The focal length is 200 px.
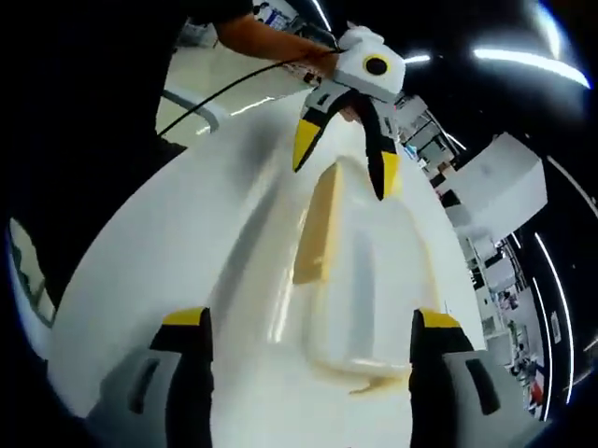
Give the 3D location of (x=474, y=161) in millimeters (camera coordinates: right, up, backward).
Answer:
(2803, 1130, -2374)

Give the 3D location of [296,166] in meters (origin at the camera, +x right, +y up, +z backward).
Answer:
(-0.012, 0.050, -0.158)

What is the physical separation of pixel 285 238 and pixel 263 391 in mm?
142

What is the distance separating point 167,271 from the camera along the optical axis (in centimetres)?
11.0

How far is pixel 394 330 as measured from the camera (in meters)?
0.216

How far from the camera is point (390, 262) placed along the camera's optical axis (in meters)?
0.294

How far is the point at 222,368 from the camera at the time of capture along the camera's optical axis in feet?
0.320

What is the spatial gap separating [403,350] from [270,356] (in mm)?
187

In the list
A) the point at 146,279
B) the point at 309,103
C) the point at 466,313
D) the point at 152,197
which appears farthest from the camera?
the point at 466,313

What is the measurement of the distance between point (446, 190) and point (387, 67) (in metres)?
3.441

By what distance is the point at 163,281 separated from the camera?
104mm

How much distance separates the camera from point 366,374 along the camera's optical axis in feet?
0.511

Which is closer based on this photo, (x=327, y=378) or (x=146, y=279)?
(x=146, y=279)

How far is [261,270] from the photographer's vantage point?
0.160 metres

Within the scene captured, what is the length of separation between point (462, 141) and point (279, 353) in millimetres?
5763

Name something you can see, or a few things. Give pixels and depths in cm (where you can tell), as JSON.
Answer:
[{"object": "cable", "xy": [224, 89]}, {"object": "side latch", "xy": [316, 229], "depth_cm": 12.1}, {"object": "end latch", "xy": [378, 383]}, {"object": "box", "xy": [360, 280], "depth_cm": 22.7}]

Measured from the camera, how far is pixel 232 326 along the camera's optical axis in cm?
12.0

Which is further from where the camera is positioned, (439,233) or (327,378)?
(439,233)
